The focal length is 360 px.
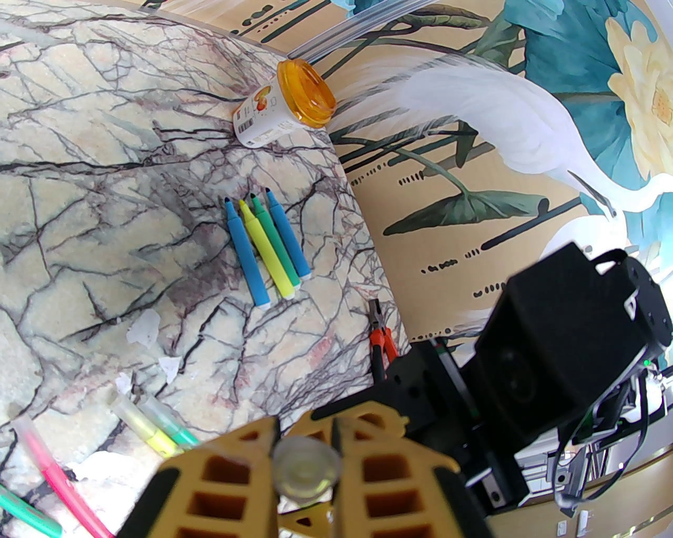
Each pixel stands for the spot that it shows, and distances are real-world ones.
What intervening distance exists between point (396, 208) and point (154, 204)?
1.752 feet

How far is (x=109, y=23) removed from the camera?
274 mm

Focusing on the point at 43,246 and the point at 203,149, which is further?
the point at 203,149

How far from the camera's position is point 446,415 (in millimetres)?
129

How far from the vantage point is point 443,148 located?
2.078 ft

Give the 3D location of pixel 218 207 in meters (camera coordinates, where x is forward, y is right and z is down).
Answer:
(0.356, -0.090, -0.053)

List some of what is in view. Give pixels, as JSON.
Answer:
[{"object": "clear cap", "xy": [306, 473]}]

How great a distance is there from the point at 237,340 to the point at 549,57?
74.6 centimetres

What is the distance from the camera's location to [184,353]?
27.0cm

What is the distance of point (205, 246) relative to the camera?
0.326 meters

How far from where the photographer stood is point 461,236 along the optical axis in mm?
662

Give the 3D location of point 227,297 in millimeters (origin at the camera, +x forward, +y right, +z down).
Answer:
(331, -74, 37)

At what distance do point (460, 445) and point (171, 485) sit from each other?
114 mm

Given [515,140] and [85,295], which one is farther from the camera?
[515,140]

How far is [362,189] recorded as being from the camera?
732mm

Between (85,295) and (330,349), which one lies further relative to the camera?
(330,349)

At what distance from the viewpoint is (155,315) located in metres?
0.258

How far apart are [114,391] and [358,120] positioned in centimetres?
66.9
